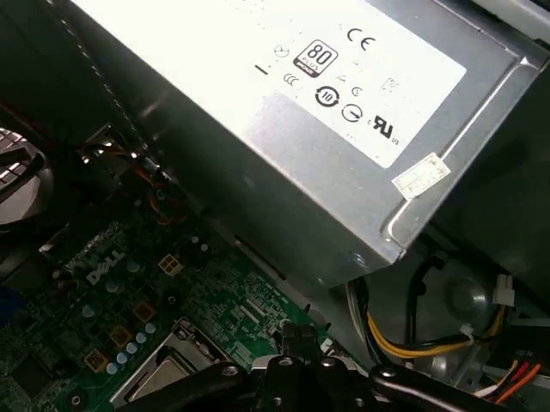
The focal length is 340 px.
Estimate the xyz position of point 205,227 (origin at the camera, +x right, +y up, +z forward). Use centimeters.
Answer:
(-4.6, -1.2, 22.7)

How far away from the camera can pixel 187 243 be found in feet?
0.730

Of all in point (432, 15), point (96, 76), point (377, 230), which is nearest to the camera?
point (377, 230)

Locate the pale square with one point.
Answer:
[160, 382]

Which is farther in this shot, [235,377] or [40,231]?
[40,231]

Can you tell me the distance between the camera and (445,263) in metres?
0.235

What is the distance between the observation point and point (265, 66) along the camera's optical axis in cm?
9.6

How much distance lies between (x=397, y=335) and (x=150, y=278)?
16.4 cm

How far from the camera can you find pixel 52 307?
0.206 meters

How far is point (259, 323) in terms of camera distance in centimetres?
21.0

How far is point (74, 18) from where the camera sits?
112 millimetres

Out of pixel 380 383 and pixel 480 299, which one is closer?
pixel 380 383

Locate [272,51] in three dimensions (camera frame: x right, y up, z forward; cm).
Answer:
(-0.1, 4.6, 9.8)

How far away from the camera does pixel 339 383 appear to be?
102mm

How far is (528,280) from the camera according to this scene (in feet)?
0.693

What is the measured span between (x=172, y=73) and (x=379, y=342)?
0.167m

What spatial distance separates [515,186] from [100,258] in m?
0.239

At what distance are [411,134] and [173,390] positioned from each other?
0.312 ft
